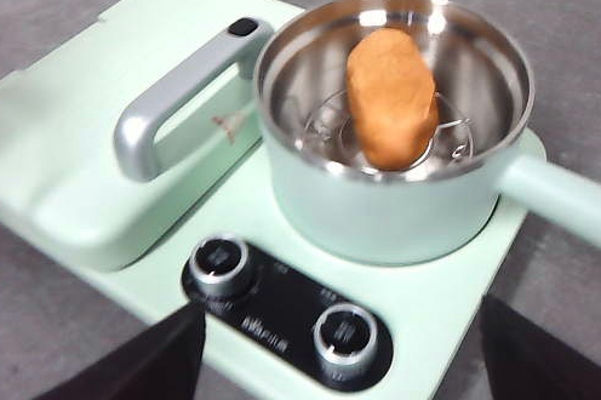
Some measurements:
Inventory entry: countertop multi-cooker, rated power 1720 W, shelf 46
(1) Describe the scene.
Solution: A pale green countertop cooker sits on a grey surface, with two knobs on a black panel at the front. On it is a pot holding a lumpy orange object on a wire rack, beside a lidded section with a silver-grey handle. Dark gripper fingers show at the bottom edges.
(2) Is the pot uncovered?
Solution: Yes, it's open.
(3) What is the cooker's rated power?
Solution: 1720 W
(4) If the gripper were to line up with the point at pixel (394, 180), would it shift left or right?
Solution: Right, I think.
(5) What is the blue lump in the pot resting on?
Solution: The lump is orange, not blue; it's on a wire rack.
